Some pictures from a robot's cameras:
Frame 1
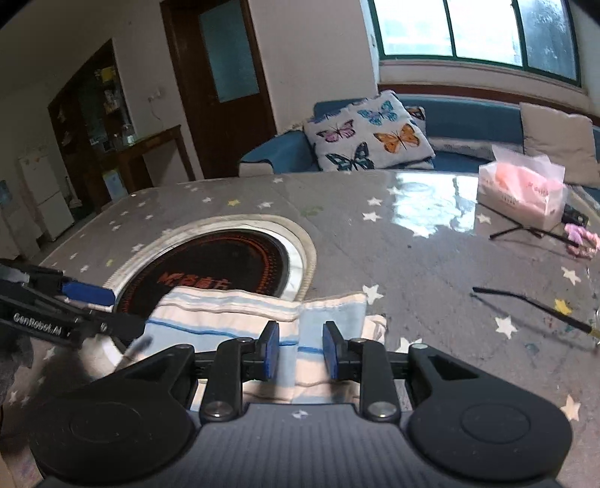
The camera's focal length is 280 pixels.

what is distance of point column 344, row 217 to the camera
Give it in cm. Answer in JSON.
{"result_cm": 37.0}
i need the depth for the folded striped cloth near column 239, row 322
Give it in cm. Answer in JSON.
{"result_cm": 19.2}
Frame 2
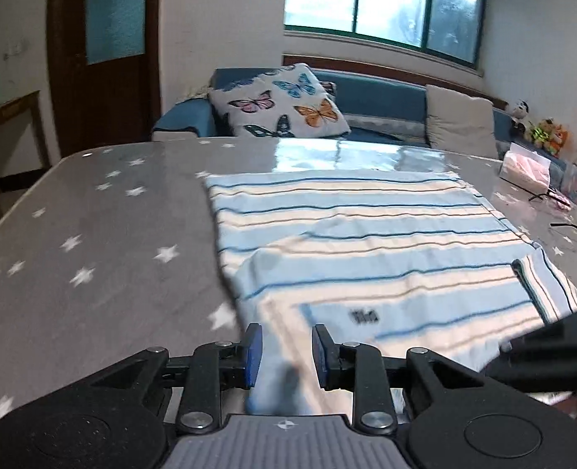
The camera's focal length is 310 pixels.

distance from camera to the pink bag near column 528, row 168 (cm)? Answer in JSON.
{"result_cm": 52.1}
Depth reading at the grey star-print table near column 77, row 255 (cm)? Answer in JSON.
{"result_cm": 27.1}
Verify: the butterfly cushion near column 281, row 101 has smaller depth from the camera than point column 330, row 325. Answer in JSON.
{"result": false}
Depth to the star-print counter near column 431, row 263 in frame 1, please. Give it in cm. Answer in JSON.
{"result_cm": 26.2}
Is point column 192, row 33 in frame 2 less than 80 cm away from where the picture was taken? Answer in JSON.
{"result": false}
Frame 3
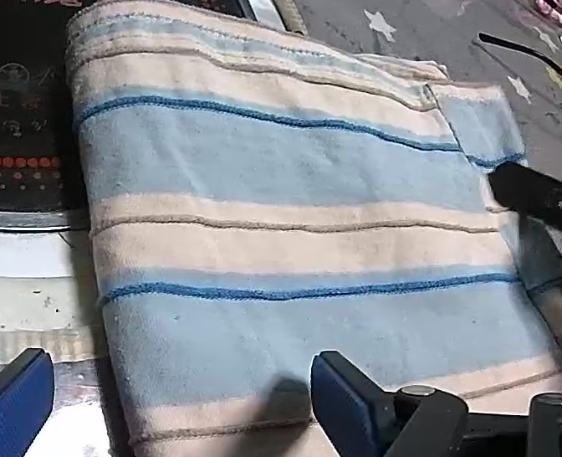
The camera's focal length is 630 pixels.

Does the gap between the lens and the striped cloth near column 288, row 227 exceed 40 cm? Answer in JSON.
{"result": false}
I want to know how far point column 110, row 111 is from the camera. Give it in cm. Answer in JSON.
{"result_cm": 19.2}
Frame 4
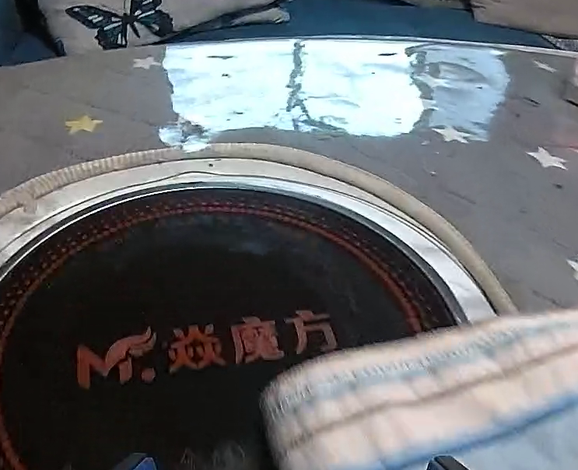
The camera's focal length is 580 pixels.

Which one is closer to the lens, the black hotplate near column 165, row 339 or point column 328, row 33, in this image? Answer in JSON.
{"result": "black hotplate near column 165, row 339"}
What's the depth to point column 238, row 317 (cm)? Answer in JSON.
{"result_cm": 26.0}
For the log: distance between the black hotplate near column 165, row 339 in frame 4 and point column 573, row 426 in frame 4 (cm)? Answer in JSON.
{"result_cm": 17.3}
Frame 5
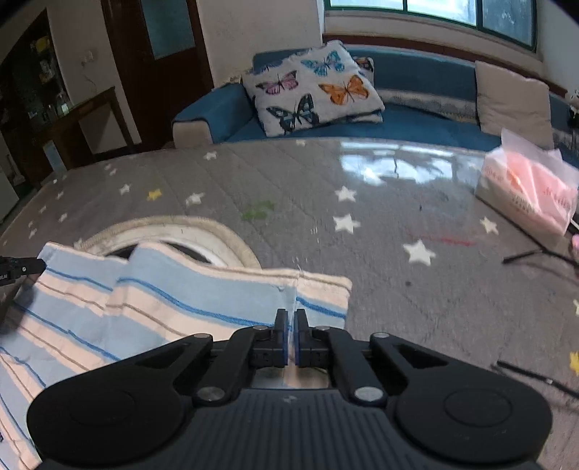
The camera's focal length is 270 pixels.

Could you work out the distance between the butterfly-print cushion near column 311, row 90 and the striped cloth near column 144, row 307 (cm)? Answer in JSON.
{"result_cm": 126.8}
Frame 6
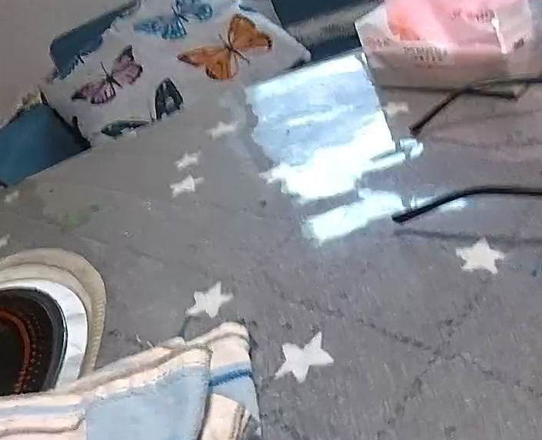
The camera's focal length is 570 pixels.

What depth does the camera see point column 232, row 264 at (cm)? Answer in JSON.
{"result_cm": 29.1}
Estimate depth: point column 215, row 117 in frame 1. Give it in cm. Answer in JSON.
{"result_cm": 230.8}
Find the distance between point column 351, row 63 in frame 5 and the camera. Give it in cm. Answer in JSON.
{"result_cm": 112.9}
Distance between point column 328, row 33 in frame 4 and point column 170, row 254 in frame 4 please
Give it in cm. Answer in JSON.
{"result_cm": 129.4}
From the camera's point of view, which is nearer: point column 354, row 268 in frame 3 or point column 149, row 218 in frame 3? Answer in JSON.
{"result": "point column 149, row 218 in frame 3"}
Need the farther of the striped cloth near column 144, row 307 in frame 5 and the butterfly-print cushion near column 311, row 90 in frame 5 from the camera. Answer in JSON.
{"result": "butterfly-print cushion"}
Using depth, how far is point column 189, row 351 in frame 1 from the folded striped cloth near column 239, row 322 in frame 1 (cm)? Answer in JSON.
{"result_cm": 10.8}
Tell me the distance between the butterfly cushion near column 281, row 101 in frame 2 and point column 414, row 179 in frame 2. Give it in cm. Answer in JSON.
{"result_cm": 119.6}
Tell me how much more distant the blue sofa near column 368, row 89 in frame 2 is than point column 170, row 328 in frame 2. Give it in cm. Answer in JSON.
{"result_cm": 156.8}
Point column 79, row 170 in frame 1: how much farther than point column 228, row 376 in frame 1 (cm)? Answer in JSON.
{"result_cm": 322.4}
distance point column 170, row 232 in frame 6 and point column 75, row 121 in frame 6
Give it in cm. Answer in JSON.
{"result_cm": 131.4}
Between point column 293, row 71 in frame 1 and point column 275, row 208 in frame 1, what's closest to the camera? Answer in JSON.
{"result": "point column 275, row 208 in frame 1"}
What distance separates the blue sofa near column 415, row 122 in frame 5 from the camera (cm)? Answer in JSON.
{"result_cm": 119.6}
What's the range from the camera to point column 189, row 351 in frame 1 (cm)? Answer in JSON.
{"result_cm": 8.5}
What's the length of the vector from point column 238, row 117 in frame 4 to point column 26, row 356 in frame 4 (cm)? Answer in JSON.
{"result_cm": 22.3}
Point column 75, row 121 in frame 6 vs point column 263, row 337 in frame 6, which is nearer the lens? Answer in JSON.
{"result": "point column 263, row 337 in frame 6"}
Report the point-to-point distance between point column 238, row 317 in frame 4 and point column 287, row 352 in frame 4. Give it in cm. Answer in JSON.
{"result_cm": 2.9}
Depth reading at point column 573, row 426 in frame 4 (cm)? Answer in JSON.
{"result_cm": 18.5}
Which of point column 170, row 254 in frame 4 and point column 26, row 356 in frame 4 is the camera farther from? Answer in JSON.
{"result": "point column 170, row 254 in frame 4"}
